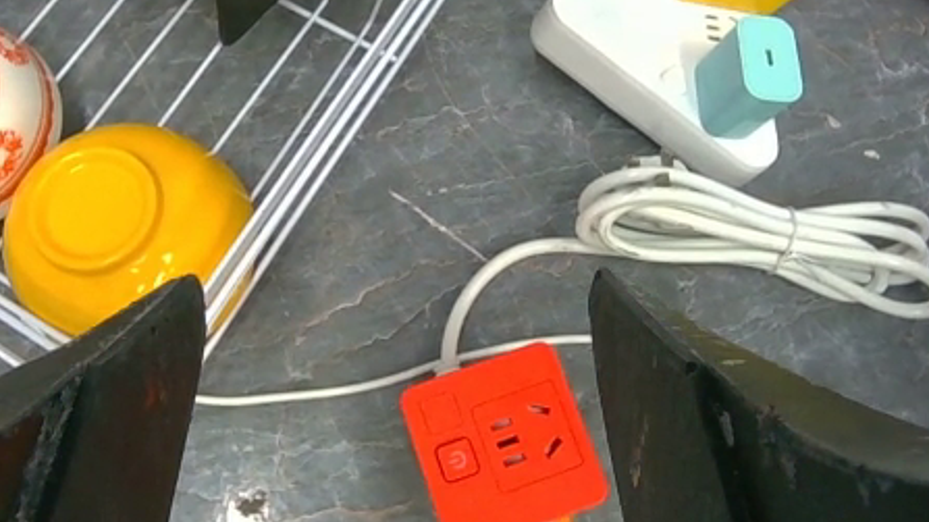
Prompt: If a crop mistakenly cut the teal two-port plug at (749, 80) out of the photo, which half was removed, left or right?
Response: Right.

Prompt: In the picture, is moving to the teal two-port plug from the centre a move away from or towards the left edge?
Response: Away from.

